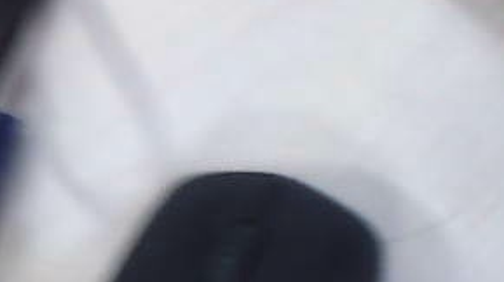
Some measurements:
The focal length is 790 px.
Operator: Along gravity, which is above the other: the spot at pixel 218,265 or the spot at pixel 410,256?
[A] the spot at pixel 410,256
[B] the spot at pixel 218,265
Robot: B
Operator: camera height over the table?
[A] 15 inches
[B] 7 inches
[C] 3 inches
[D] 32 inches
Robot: B
